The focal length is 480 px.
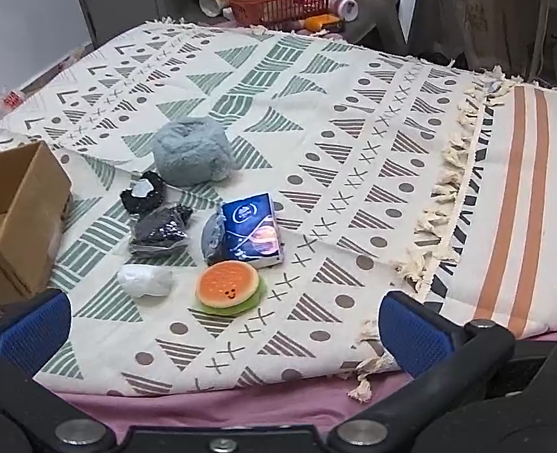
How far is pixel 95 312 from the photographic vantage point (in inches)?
17.80

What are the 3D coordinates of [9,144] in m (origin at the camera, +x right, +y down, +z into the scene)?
(-0.443, -0.130, 0.699)

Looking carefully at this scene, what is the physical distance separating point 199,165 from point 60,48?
159.9cm

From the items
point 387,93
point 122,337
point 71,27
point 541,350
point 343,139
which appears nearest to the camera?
point 541,350

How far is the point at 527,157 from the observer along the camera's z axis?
0.53 meters

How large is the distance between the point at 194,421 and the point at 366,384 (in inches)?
5.74

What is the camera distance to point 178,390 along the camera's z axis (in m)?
0.39

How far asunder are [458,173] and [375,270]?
184 mm

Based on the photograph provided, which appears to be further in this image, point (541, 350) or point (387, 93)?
point (387, 93)

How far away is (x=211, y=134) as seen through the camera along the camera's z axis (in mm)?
532

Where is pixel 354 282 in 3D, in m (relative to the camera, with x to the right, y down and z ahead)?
(0.072, 0.053, 0.448)

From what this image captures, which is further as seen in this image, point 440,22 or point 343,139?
point 440,22

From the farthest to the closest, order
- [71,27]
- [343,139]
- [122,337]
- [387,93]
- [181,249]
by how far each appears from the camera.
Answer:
[71,27]
[387,93]
[343,139]
[181,249]
[122,337]

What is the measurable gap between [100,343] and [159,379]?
7.5 centimetres

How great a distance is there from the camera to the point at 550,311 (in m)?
0.38

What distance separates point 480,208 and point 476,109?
0.627 ft

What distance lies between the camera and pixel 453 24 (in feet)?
3.16

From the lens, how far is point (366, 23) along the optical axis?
90.4cm

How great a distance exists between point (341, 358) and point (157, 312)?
0.18 metres

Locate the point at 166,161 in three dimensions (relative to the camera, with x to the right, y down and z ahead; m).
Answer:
(-0.124, -0.072, 0.522)

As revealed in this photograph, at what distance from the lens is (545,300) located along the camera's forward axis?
38.3cm

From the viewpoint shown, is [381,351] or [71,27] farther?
[71,27]

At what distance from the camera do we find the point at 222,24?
934 mm
